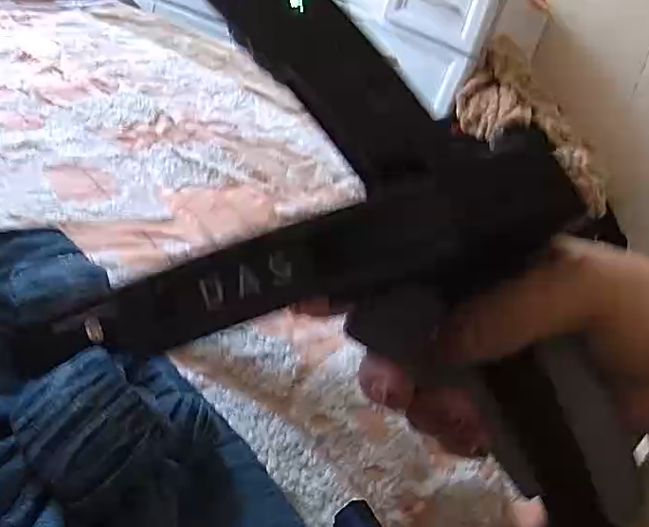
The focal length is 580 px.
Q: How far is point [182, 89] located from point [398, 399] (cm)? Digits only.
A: 49.9
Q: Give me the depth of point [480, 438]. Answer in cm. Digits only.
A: 18.3
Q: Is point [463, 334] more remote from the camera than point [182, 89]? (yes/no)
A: No.
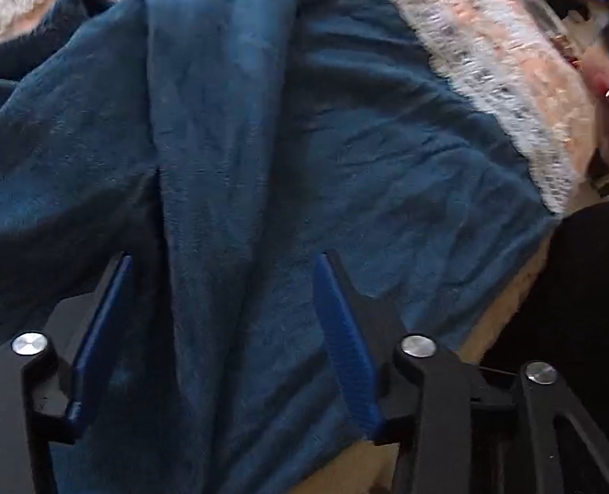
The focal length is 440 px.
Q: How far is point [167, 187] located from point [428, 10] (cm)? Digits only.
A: 24.9
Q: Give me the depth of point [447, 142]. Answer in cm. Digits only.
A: 21.7
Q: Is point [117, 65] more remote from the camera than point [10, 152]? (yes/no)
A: Yes.
